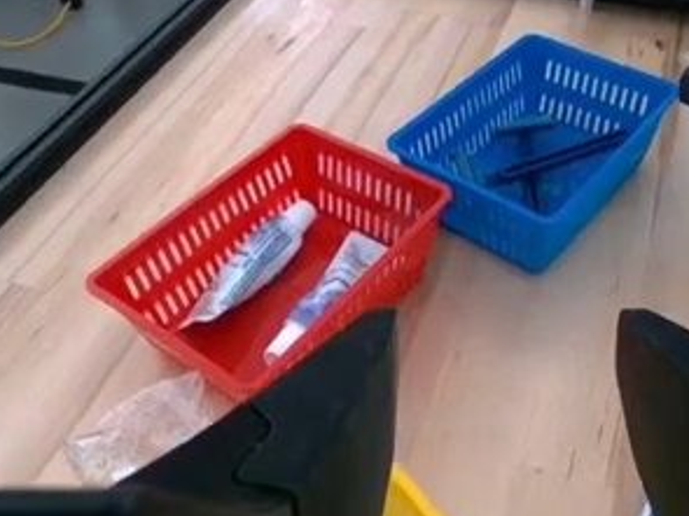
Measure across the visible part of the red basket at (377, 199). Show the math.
Actual span ≈ 15.2 cm
Opposite edges: (159, 347), (407, 168)
Apparent span = sqrt((407 - 159)^2 + (347 - 168)^2) = 306 px
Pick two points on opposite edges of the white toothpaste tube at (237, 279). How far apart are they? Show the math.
Actual span ≈ 9.4 cm
Opposite edges: (194, 323), (311, 206)
Apparent span = sqrt((311 - 194)^2 + (323 - 206)^2) = 165 px
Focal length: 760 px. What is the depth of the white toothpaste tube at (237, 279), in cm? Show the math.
Distance from the camera = focal length * actual span / apparent span = 760 * 9.4 / 165 = 43.3 cm
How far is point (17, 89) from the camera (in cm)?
206.0
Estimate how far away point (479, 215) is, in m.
0.407
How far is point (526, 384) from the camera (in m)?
0.368
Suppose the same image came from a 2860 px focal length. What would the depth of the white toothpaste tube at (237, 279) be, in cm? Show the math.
Distance from the camera = focal length * actual span / apparent span = 2860 * 9.4 / 165 = 162.9 cm
